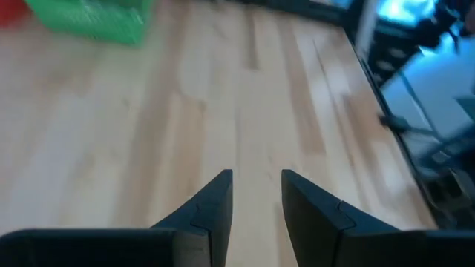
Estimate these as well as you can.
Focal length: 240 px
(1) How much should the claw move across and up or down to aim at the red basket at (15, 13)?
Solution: left by 0.319 m; up by 0.101 m
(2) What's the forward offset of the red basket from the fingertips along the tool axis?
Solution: 0.269 m
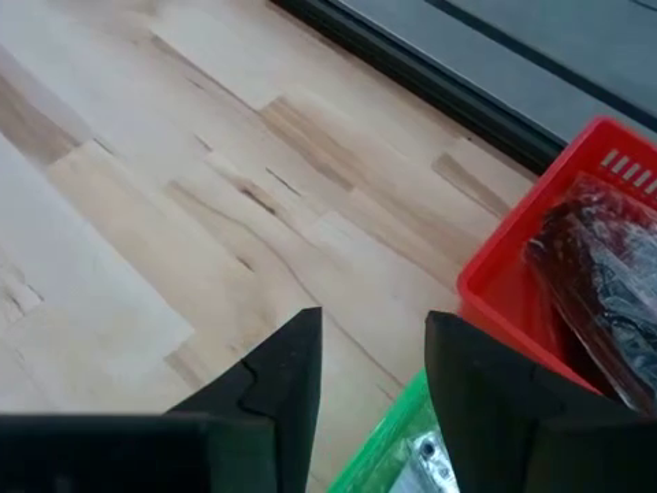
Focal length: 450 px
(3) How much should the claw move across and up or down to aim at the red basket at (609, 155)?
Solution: right by 0.153 m; up by 0.015 m
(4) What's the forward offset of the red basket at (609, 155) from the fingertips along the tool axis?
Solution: 0.167 m
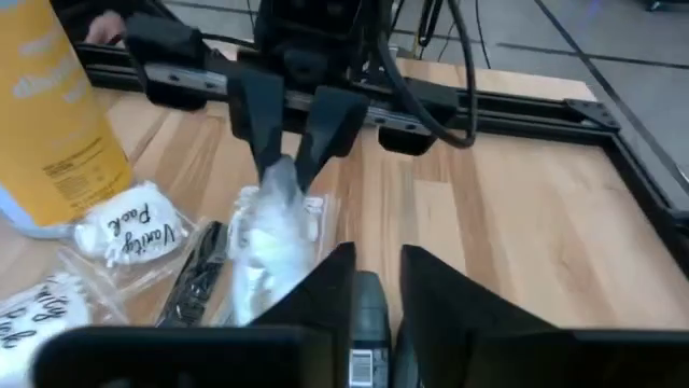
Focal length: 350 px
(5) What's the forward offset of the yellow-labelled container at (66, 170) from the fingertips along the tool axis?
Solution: 0.166 m
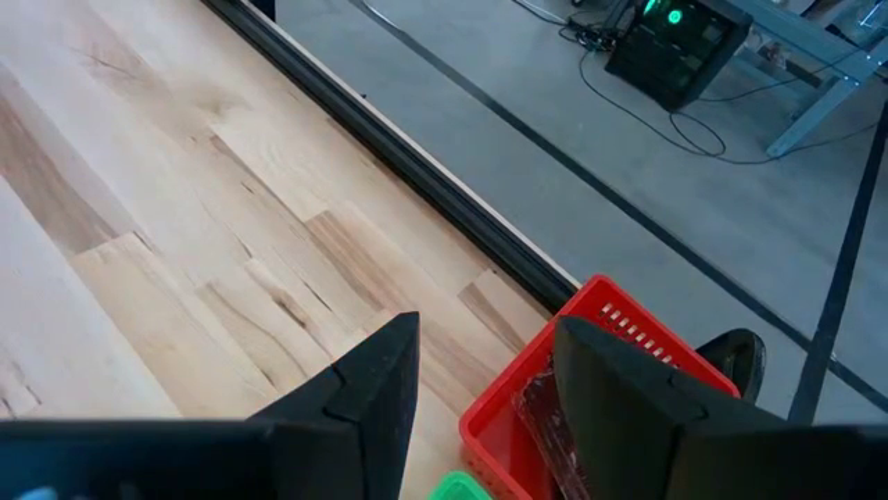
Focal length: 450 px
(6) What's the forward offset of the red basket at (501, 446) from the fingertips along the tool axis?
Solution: 0.121 m
